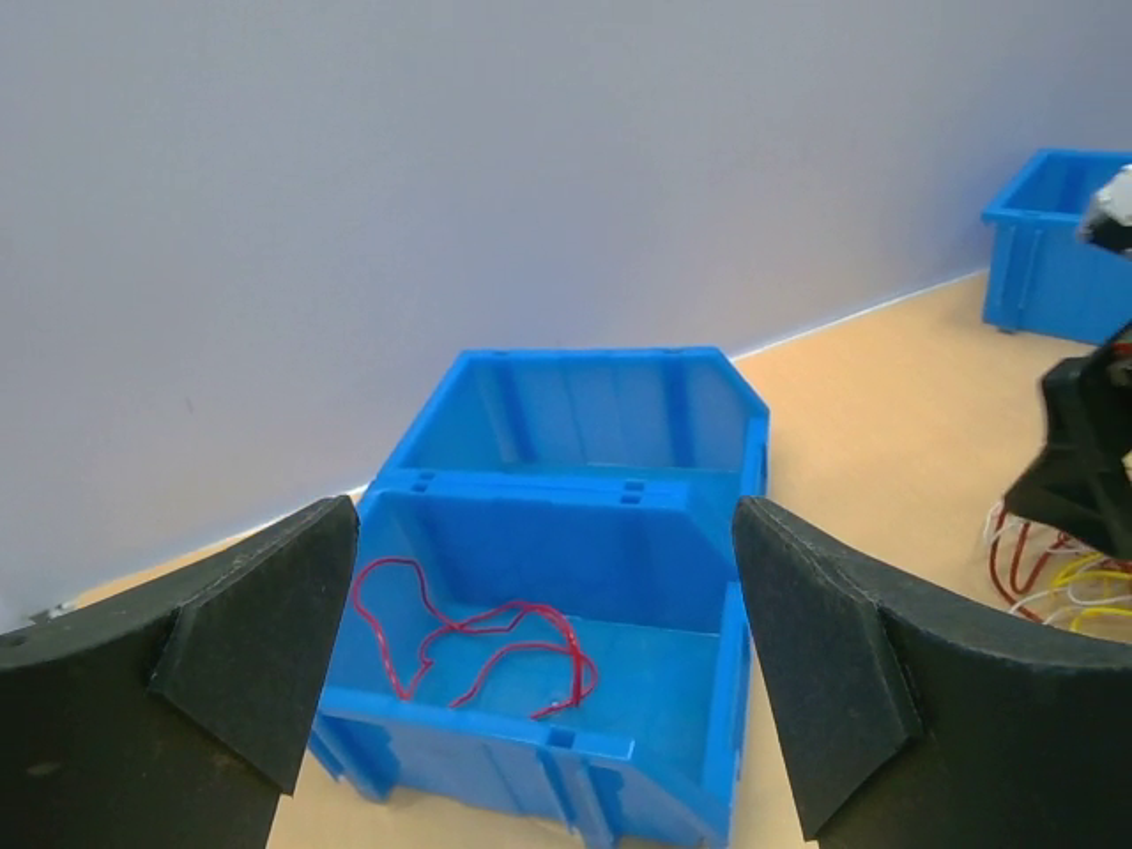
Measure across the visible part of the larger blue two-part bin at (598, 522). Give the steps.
Physical size: about 30.6 cm
Edges: (521, 815), (561, 355)
Size in the image = sqrt((561 - 521)^2 + (815 - 355)^2) = 462 px
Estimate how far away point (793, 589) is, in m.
0.114
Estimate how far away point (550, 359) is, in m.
0.521
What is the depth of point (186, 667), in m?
0.086
